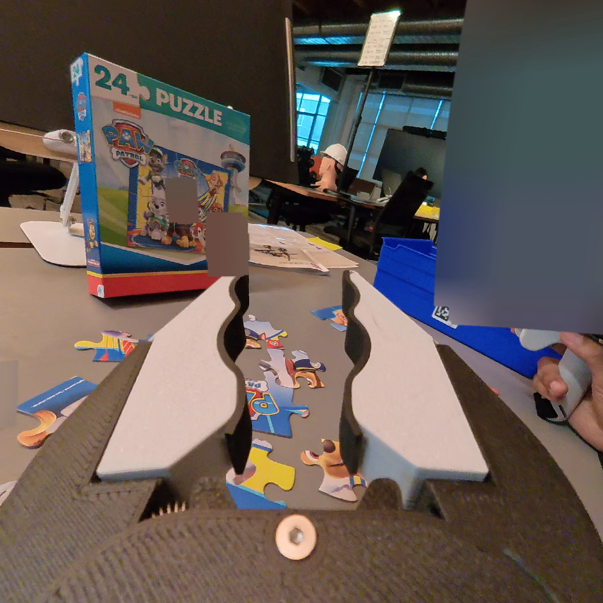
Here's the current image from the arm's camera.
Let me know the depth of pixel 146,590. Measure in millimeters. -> roughly 44 mm
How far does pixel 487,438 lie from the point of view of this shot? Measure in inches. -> roughly 2.7 in
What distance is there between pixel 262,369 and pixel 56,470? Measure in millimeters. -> roughly 251 mm
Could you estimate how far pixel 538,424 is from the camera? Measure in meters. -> roughly 0.353 m
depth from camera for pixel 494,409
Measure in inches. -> roughly 2.9 in
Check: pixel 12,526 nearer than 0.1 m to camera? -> yep
